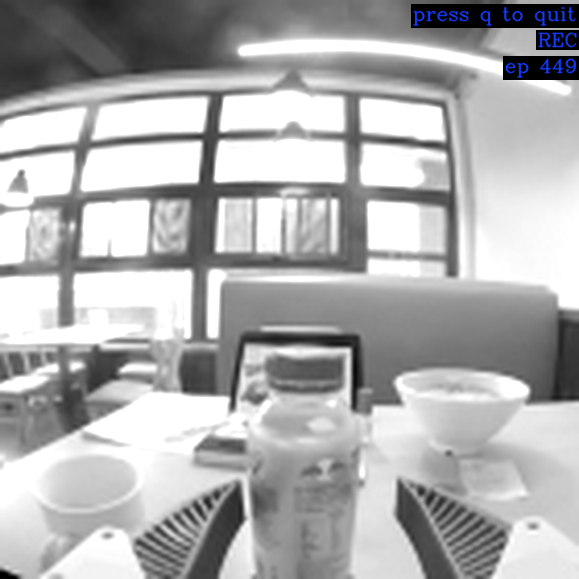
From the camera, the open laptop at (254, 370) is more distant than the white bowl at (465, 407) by 0.31 m.
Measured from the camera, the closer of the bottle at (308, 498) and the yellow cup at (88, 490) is the bottle.
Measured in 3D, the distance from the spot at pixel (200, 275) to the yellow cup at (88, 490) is 3.05 m.
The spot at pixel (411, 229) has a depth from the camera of 3.14 m.
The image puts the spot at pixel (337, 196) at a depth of 3.20 m.
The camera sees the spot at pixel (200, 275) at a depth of 3.20 m.
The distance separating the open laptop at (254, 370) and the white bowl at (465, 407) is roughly 0.42 m.
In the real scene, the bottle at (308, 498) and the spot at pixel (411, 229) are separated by 3.27 m, point to point.
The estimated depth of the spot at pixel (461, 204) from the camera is 2.91 m.
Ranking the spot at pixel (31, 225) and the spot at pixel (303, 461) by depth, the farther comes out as the spot at pixel (31, 225).
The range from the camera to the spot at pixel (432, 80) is 2.87 m.
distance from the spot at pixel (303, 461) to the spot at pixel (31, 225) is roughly 3.98 m
